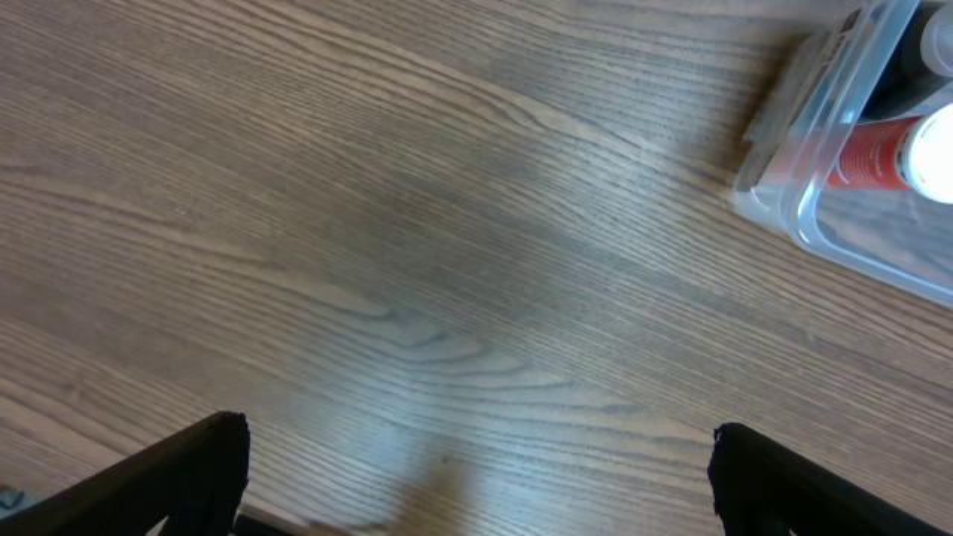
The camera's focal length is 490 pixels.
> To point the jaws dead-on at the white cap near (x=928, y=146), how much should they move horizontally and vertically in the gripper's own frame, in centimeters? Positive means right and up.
(15.2, 3.8)
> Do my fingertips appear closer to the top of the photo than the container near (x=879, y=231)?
No
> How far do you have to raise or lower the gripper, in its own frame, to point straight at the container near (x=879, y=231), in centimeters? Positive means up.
-3.7
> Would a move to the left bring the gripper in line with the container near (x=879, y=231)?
No
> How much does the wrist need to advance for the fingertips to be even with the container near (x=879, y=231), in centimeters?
20.7
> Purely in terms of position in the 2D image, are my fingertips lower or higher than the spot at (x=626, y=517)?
Higher
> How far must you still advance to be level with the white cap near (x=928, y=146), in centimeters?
9.3
